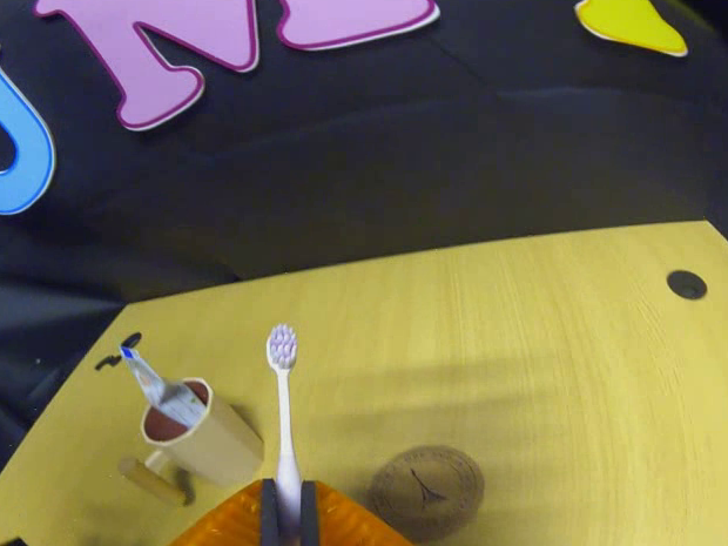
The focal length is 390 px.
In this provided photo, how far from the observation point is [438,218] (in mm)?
473

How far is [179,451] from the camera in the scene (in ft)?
0.765

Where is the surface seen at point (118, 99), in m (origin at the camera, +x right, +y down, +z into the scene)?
(-0.258, -0.242, 0.326)

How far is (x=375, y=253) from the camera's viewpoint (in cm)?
52.6

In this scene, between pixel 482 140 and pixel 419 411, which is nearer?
pixel 419 411

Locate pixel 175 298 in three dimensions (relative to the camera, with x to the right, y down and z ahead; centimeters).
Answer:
(-34.8, 4.9, 64.3)

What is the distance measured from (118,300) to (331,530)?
2.459ft

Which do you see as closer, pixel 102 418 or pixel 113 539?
pixel 113 539

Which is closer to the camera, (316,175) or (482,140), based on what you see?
(482,140)

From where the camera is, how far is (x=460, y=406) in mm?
301

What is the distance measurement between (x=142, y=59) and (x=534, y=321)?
1.656 feet

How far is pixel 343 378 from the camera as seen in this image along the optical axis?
0.369 metres

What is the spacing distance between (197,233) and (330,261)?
0.197 meters

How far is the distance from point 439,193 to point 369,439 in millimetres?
316

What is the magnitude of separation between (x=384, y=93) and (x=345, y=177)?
0.126 metres

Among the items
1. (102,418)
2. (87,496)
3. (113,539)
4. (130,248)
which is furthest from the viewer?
(130,248)

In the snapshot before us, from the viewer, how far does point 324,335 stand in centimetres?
43.6

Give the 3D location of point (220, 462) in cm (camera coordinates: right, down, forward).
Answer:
(-11.1, 17.3, 25.5)

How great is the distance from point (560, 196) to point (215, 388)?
1.644 ft

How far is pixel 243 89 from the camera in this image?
0.341 meters

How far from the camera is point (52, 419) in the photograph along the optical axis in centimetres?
42.9

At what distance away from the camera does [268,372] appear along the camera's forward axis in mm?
406

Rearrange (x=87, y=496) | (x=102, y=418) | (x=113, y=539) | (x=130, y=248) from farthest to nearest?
(x=130, y=248), (x=102, y=418), (x=87, y=496), (x=113, y=539)
